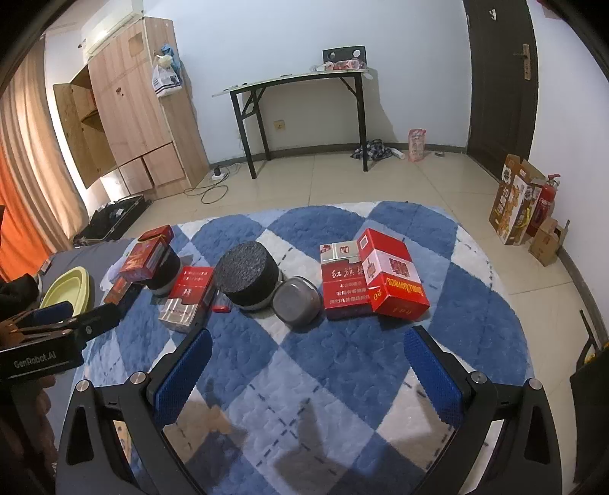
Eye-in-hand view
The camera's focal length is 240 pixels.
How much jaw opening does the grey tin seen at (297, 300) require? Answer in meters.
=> 0.051 m.
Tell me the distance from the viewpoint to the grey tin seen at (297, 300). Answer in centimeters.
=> 23.8 cm.
